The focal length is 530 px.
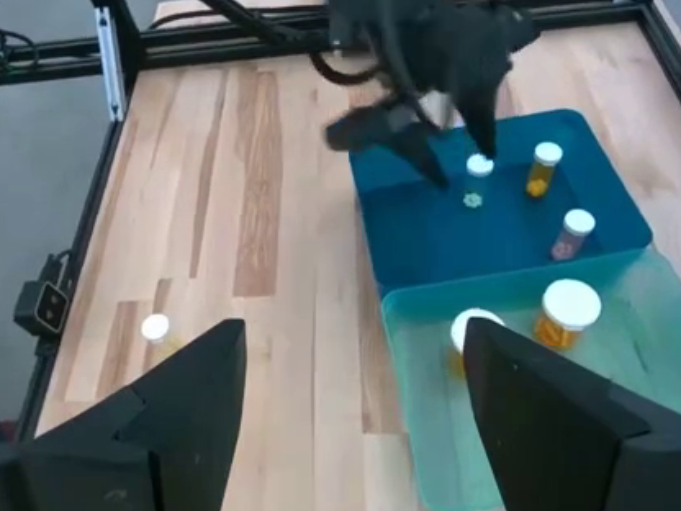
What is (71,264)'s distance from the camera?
1.976 feet

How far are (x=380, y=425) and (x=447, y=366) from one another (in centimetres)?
8.5

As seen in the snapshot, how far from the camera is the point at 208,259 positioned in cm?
60.0

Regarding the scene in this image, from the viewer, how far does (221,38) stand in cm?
82.7

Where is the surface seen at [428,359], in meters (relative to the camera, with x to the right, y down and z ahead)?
(0.083, 0.099, 0.514)

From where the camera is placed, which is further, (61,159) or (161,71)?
(61,159)

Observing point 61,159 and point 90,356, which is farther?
point 61,159

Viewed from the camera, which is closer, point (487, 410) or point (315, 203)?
point (487, 410)

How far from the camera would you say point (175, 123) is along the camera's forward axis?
0.737m

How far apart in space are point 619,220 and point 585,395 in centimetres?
52.9

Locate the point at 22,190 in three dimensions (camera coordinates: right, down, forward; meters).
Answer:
(-1.196, -0.243, 1.890)

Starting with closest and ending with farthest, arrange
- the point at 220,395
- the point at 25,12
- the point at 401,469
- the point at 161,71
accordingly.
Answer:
the point at 220,395 < the point at 401,469 < the point at 161,71 < the point at 25,12

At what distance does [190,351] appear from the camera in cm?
8.6

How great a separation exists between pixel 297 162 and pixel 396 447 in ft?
1.213

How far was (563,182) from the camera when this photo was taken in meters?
0.620

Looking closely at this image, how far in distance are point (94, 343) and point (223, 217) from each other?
0.205 m

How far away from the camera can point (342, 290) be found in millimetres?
564

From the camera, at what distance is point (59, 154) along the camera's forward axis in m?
1.980

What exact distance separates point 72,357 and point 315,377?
0.849ft

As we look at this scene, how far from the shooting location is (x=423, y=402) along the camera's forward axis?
1.613ft

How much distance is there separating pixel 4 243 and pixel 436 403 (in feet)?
5.906

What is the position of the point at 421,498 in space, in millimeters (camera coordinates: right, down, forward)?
(67, 204, 447)

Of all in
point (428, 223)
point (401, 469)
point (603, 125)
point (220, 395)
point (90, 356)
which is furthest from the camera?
point (603, 125)
